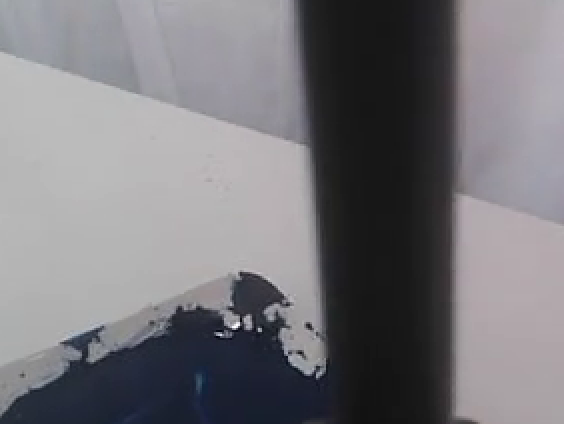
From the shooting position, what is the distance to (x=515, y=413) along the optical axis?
22.12 inches

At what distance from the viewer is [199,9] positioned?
976 millimetres

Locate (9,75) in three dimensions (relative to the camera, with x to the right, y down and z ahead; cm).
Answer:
(-27.9, -14.1, 105.6)

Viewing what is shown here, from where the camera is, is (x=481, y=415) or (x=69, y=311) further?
(x=69, y=311)

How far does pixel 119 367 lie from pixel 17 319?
10.8cm

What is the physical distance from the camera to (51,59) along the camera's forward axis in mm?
1217

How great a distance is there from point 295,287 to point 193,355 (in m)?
0.095

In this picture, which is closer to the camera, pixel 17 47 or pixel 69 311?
pixel 69 311

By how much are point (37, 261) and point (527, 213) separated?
370mm

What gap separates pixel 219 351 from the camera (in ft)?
2.077

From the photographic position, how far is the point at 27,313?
0.707 m

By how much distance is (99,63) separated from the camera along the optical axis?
1144 millimetres

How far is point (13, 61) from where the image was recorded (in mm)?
1085

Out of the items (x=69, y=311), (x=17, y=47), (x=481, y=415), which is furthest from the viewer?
(x=17, y=47)

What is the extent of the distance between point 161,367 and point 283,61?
39.0cm

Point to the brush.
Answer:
(371, 101)

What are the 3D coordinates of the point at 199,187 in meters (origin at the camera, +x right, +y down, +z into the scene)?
(-0.068, -0.020, 0.821)

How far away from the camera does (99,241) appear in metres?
0.772
